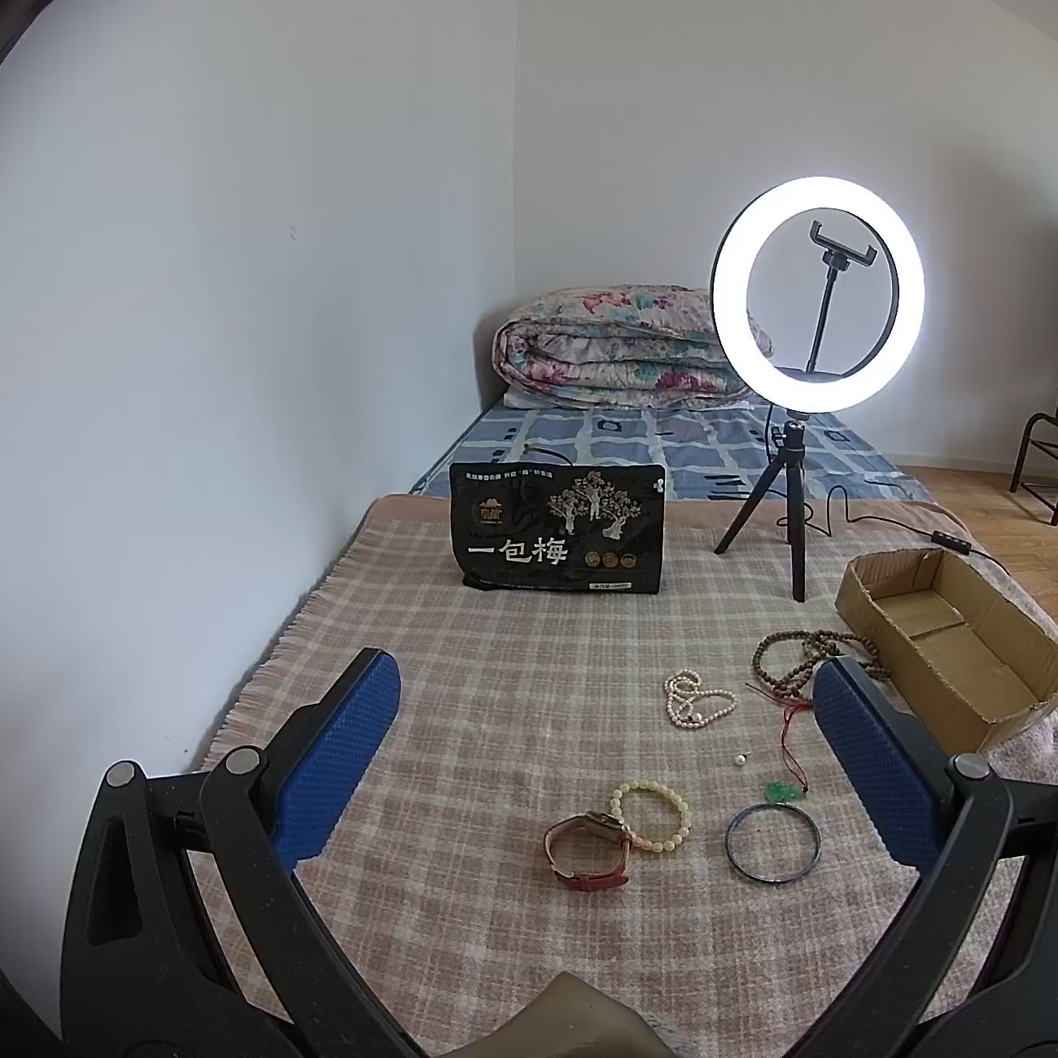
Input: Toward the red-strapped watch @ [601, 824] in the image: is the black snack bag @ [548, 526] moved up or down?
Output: down
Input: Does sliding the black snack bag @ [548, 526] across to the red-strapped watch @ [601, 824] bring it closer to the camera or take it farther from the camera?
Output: closer
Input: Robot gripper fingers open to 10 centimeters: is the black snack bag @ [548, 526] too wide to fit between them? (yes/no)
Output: yes
